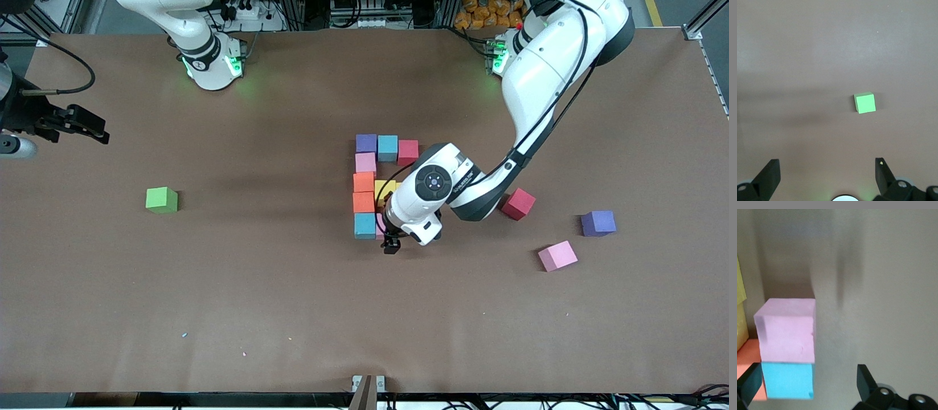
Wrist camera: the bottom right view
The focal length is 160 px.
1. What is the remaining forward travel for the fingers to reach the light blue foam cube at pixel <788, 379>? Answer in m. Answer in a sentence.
Along where the gripper points, the separation between its tips and the light blue foam cube at pixel <788, 379> is 0.027 meters.
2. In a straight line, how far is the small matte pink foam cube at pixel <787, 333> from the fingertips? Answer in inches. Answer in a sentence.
Distance from the claw tips to the small matte pink foam cube at pixel <787, 333> is estimated at 1.8 inches.
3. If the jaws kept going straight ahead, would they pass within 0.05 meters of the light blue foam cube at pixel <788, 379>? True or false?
true
